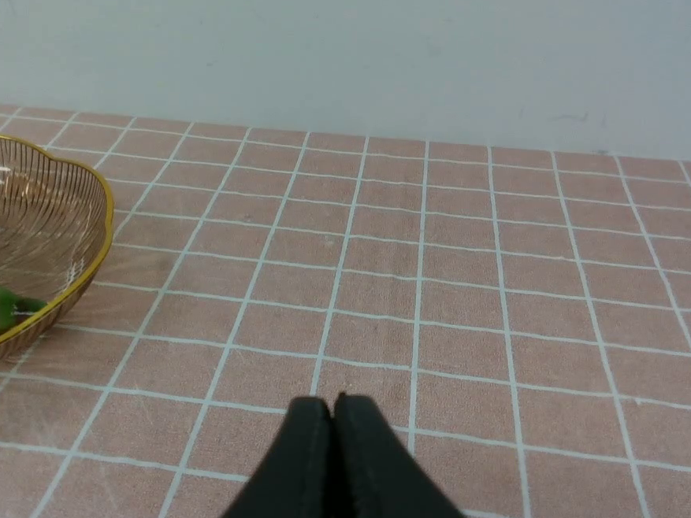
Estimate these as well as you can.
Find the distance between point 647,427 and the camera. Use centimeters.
33.7 cm
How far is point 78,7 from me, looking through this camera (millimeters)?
526 mm
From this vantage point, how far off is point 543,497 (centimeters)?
29.9 cm
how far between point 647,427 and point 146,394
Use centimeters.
23.1 cm
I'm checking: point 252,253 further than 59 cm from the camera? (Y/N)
N
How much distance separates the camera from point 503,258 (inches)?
17.5 in
